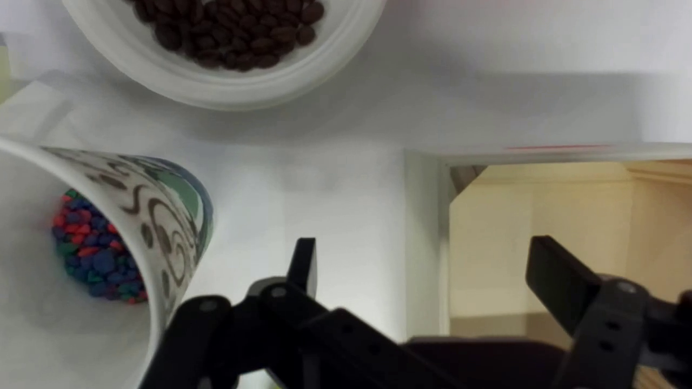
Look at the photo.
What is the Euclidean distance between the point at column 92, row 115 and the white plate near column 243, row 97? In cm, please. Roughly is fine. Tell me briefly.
About 7 centimeters apart.
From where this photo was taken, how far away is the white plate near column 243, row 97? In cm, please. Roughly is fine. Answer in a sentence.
It's roughly 18 centimeters from the lens.
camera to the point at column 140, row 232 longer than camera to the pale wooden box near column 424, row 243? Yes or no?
no
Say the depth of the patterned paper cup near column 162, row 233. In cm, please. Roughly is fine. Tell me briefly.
About 12 centimeters.
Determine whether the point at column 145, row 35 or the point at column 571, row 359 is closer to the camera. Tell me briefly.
Going with the point at column 571, row 359.
